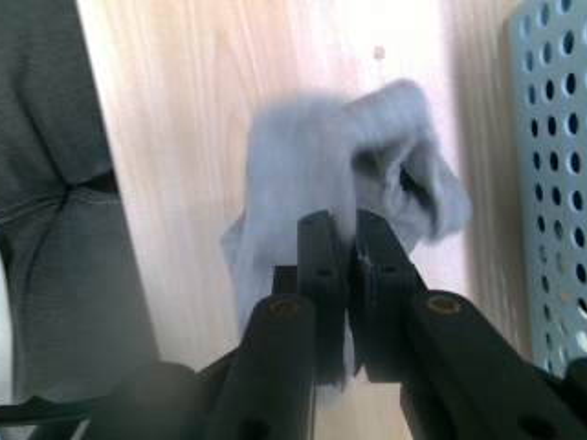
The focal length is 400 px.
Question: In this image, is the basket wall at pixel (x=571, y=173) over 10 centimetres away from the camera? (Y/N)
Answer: Y

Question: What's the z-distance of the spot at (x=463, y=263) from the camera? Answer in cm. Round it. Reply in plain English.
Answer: The spot at (x=463, y=263) sits about 21 centimetres away.

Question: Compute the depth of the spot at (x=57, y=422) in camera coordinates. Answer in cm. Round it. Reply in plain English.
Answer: It's 43 centimetres away.

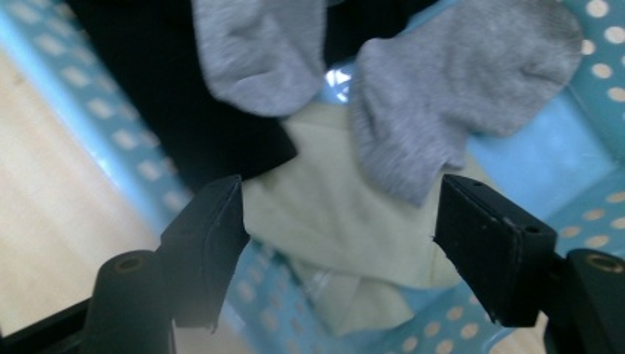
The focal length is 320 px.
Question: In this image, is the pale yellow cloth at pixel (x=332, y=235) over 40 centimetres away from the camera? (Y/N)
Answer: N

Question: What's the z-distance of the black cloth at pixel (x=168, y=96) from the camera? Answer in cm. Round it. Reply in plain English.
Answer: The black cloth at pixel (x=168, y=96) sits about 15 centimetres away.

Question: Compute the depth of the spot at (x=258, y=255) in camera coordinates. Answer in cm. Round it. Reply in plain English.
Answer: It's 16 centimetres away.

